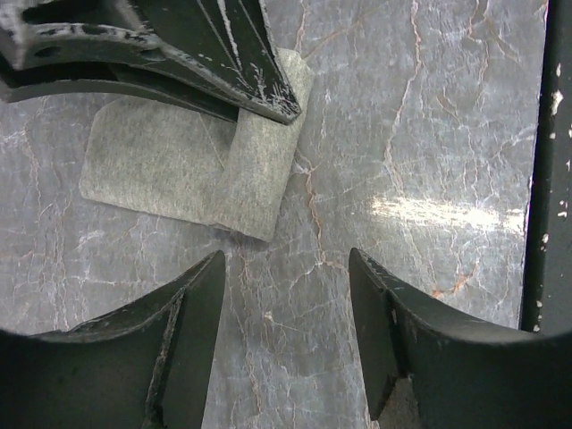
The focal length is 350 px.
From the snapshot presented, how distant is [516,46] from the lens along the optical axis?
19.0cm

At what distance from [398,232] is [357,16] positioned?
13.4 centimetres

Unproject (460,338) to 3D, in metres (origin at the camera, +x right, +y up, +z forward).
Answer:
(0.029, -0.021, 0.060)

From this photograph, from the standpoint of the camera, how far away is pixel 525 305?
0.169m

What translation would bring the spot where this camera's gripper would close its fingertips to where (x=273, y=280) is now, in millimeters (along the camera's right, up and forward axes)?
(-8, -17, 46)

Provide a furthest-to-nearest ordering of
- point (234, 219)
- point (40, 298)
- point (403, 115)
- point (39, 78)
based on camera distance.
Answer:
point (40, 298), point (403, 115), point (234, 219), point (39, 78)

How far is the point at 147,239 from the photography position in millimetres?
215

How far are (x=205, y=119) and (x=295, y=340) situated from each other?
14.1 centimetres

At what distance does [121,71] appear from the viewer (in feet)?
0.486

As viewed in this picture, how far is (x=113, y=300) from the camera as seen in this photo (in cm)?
21.3

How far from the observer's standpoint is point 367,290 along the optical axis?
11.7 cm

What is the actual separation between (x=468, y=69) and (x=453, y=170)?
0.193ft

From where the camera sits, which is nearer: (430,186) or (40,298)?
(430,186)

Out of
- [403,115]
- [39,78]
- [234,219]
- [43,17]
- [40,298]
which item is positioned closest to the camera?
[43,17]

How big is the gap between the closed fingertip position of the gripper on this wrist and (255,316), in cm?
6.1

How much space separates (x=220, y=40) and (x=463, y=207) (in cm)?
14.3

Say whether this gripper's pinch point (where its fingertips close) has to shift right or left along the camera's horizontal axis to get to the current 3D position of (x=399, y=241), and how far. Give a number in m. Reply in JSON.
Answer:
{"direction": "right", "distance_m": 0.059}

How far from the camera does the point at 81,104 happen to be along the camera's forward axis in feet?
0.794

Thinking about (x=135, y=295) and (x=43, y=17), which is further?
(x=135, y=295)

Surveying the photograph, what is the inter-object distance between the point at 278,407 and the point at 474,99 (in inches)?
7.72

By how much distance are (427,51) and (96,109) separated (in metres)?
0.217

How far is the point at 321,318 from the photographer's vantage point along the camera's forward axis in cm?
18.7

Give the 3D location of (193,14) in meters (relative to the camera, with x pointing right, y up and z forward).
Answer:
(-0.039, 0.080, 0.139)

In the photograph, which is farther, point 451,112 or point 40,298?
point 40,298

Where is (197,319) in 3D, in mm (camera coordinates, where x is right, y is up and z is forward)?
(-29, -32, 107)

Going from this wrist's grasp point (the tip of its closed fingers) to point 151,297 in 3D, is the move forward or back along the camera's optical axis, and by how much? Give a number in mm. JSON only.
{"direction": "back", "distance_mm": 53}

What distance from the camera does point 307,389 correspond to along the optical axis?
0.183 metres
